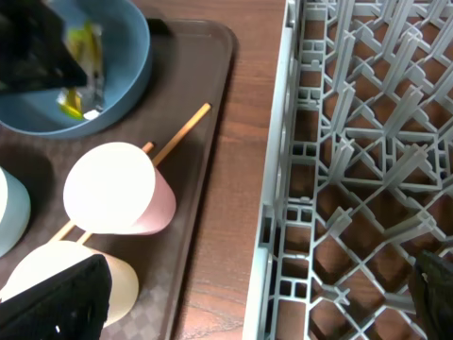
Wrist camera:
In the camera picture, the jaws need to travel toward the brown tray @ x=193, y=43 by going up.
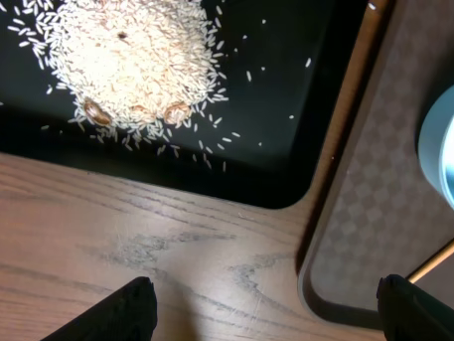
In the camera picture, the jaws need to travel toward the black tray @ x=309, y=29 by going up.
